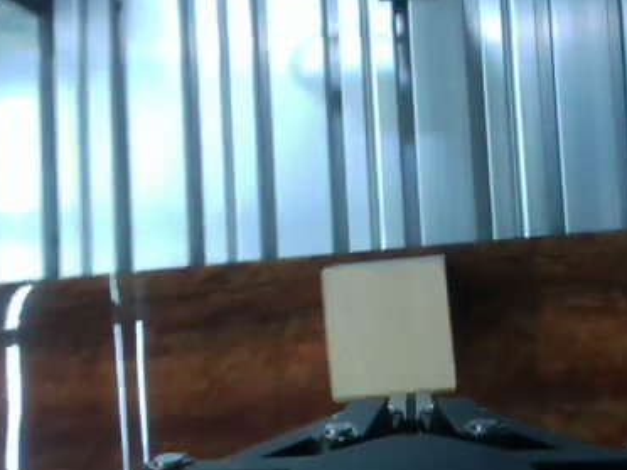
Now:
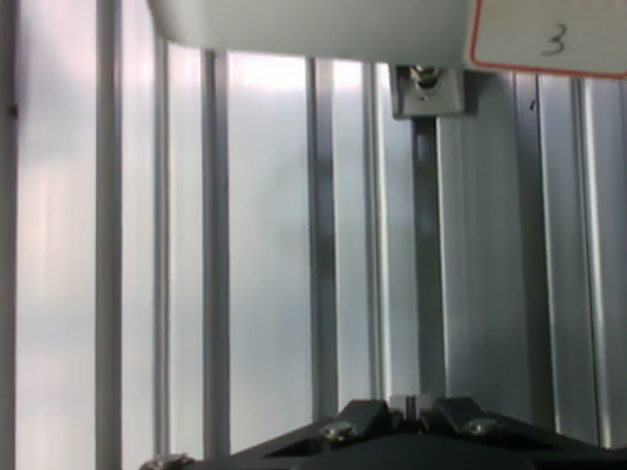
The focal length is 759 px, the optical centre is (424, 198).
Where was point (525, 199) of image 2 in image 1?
[469, 56]
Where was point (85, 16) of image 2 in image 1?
out of view
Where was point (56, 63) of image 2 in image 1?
out of view
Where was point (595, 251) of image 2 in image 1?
[518, 89]
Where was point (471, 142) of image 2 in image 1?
[432, 18]
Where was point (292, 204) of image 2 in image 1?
[312, 63]
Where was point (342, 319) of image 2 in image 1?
[348, 139]
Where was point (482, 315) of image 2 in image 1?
[442, 134]
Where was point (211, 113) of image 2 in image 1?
[255, 3]
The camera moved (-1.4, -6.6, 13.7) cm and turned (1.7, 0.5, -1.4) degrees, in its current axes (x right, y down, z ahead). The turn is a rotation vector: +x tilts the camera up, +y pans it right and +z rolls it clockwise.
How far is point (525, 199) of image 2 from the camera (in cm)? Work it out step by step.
Same point in image 1: (469, 56)
Lens distortion: small
With the camera's turn undone = (469, 56) rotated by (-1.7, -0.5, 1.4) degrees = (465, 80)
Shift in y = 80 - 199 = -119 px
Pixels from centre = 80 - 198 = -118 px
Depth = (focal length × move down - pixels from centre × move ahead) / shift = (759 × (-6.6) - (-118) × 13.7) / (-119) = (-5009.4 - (-1616.6)) / (-119) = -3392.8 / (-119) = 28.5 cm
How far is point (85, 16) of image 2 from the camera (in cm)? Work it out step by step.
Same point in image 1: out of view, so can't triangulate
Depth ≈ 29.2 cm
